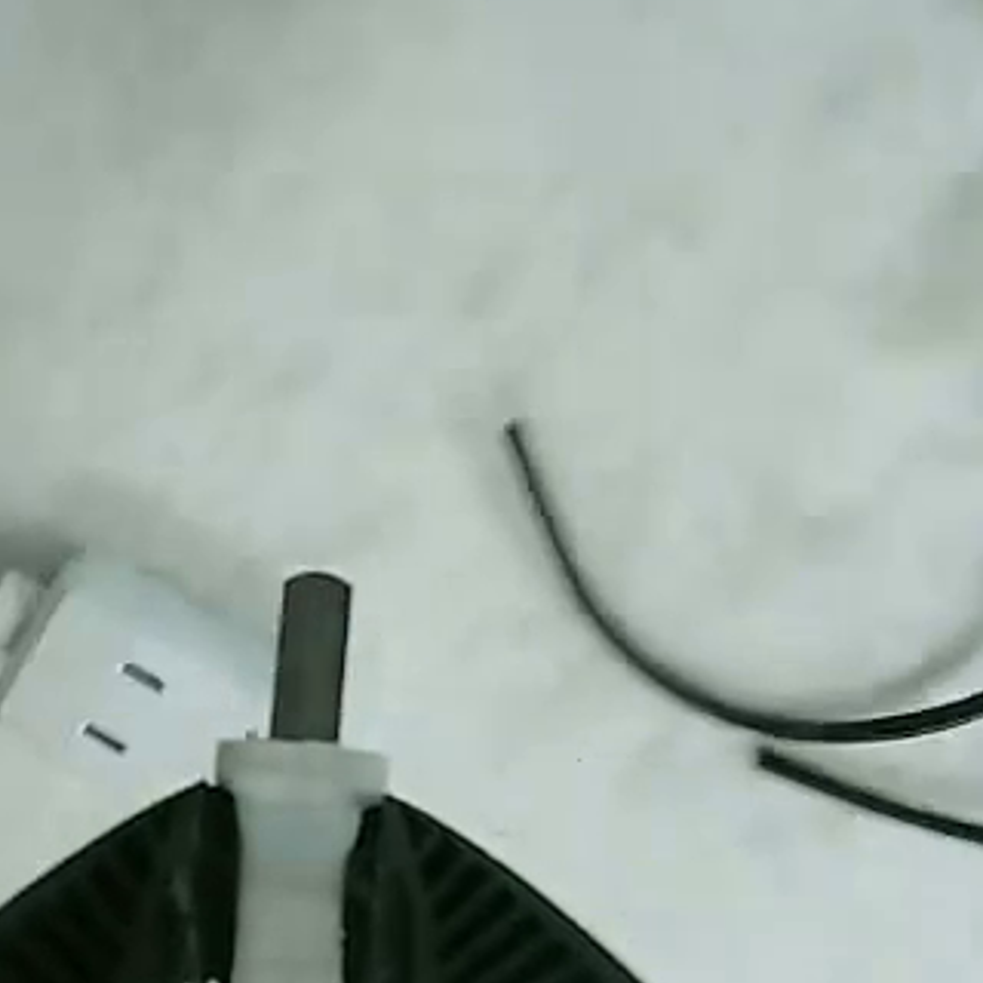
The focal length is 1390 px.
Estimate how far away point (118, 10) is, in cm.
20.6
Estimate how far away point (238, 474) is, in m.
0.231
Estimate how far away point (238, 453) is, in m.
0.229
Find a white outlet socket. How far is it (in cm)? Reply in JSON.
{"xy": [87, 680], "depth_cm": 23.0}
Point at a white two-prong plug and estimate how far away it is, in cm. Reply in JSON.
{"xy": [287, 864], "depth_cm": 13.5}
